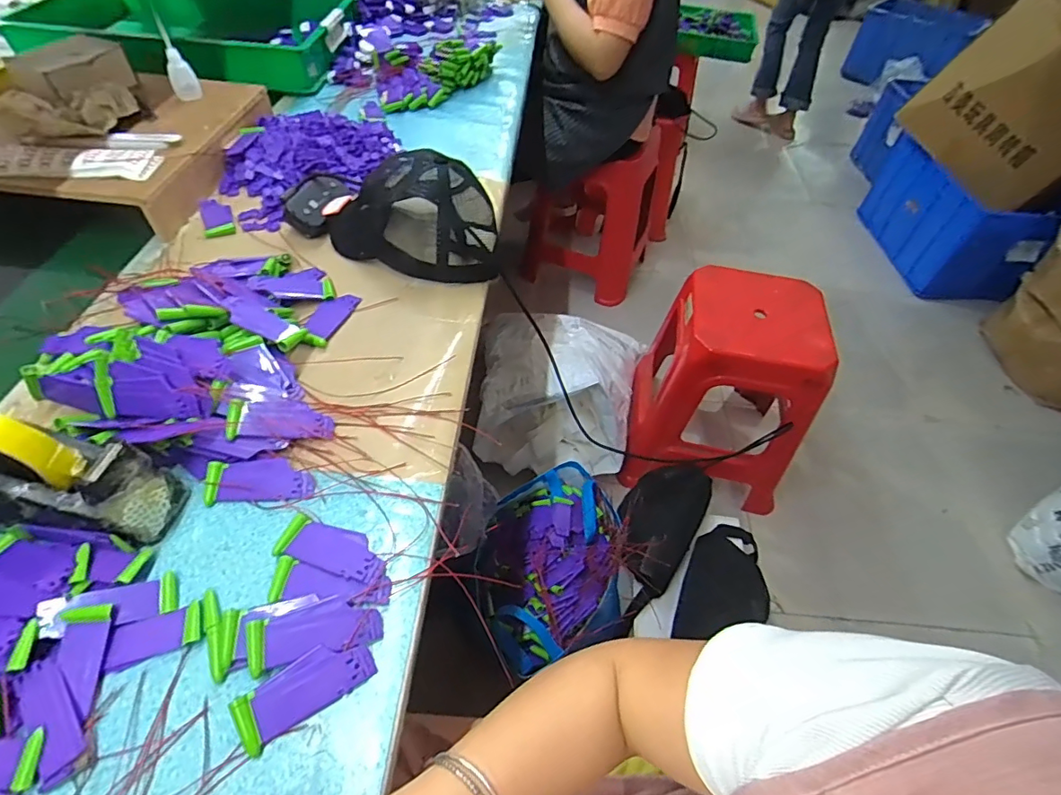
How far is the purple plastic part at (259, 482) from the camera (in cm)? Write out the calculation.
Edge pixels: (204, 486), (314, 479)
True span: about 9.7 cm
Apparent span = sqrt((314 - 204)^2 + (486 - 479)^2) = 110 px
Focal length: about 510 px
Depth = focal length * true span / apparent span = 510 * 9.7 / 110 = 45.0 cm
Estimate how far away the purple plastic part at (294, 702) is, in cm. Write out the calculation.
Edge pixels: (238, 736), (366, 646)
True span: about 10.9 cm
Apparent span = sqrt((366 - 238)^2 + (736 - 646)^2) = 156 px
Depth = focal length * true span / apparent span = 510 * 10.9 / 156 = 35.6 cm
